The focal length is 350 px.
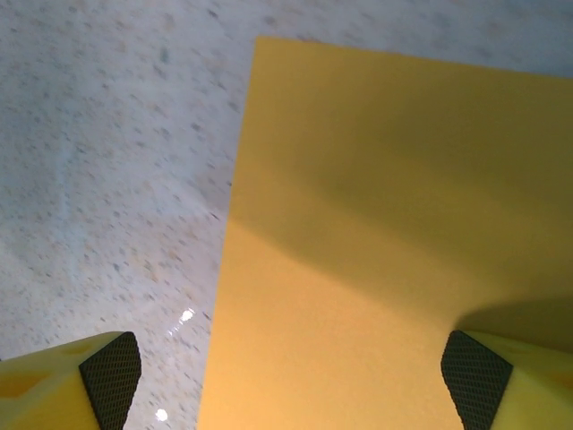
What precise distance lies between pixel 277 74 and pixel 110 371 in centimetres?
9.0

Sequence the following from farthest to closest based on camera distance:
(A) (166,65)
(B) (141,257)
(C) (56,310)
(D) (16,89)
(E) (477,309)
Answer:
(C) (56,310)
(D) (16,89)
(B) (141,257)
(A) (166,65)
(E) (477,309)

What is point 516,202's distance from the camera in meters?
0.079

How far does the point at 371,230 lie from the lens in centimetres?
9.9

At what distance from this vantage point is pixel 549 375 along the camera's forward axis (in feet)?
0.213

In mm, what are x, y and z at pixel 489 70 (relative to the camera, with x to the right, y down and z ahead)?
(45, -33, 77)

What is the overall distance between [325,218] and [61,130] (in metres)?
0.155

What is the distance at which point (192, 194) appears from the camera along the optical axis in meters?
0.135

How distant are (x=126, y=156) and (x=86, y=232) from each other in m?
0.060

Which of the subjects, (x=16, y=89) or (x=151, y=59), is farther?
(x=16, y=89)

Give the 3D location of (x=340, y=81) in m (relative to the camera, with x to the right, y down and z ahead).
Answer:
(0.014, -0.037, 0.095)

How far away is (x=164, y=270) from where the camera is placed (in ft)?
0.508

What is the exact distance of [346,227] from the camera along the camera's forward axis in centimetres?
10.3

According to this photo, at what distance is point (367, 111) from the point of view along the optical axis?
0.305 ft

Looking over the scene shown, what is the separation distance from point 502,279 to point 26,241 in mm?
270

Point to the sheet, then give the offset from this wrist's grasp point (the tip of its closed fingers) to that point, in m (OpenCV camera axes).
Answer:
(386,251), offset (0.026, -0.025, 0.005)

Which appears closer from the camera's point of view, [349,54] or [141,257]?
[349,54]

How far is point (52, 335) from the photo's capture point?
238mm
